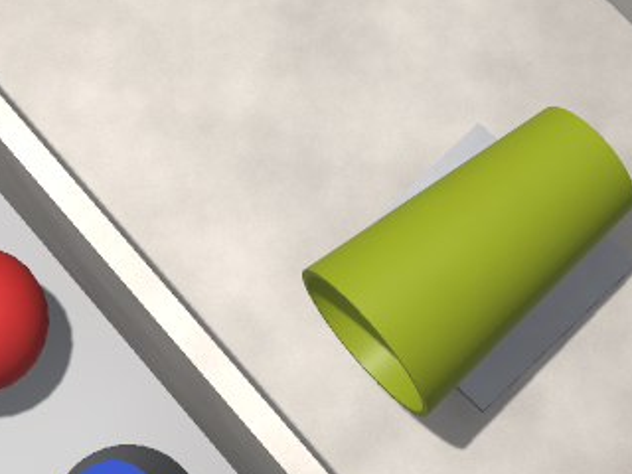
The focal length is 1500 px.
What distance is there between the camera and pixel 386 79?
660mm

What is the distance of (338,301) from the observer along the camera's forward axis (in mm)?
613

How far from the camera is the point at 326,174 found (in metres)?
0.65

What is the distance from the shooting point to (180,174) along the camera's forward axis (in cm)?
64.7

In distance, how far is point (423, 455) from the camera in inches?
23.90

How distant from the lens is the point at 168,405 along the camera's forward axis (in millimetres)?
617
